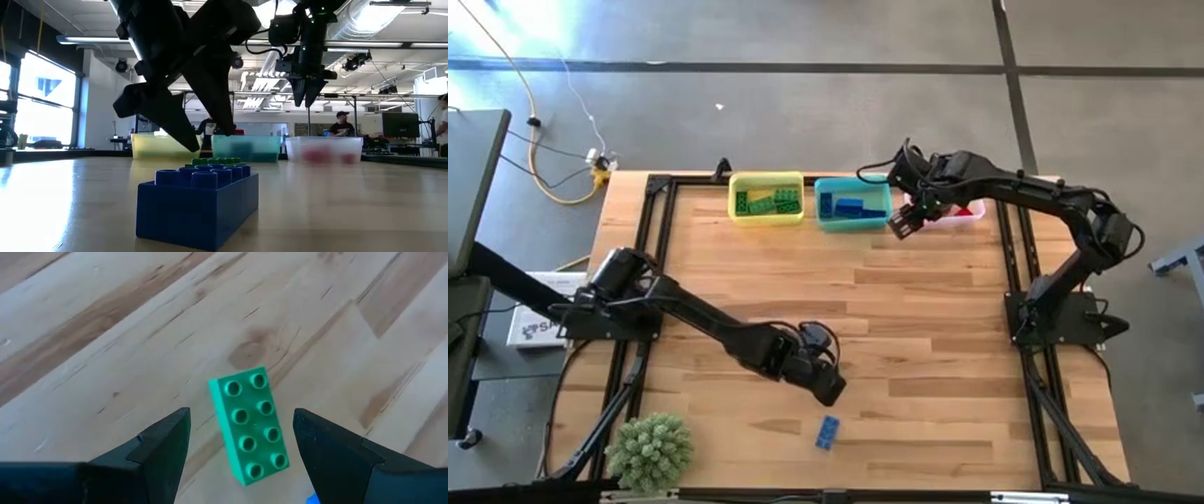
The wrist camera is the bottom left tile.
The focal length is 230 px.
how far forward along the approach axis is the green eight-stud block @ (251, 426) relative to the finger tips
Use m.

0.016m

